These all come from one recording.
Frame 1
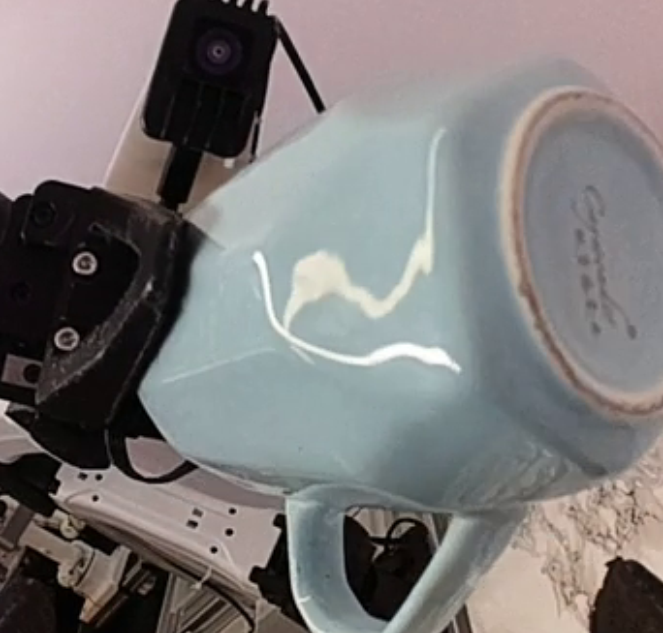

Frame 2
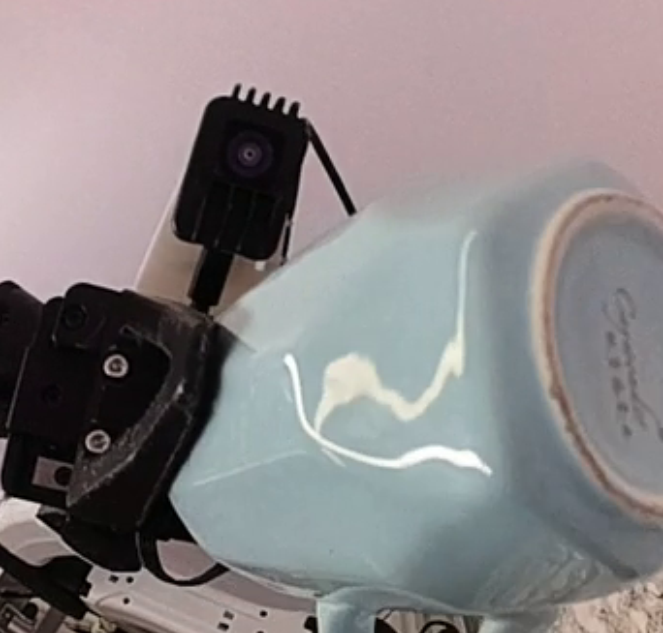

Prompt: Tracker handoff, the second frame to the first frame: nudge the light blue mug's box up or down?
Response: Up.

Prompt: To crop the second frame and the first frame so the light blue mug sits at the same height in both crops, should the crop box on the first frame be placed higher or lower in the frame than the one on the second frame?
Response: Higher.

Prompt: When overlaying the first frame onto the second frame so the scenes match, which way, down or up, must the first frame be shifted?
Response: Down.

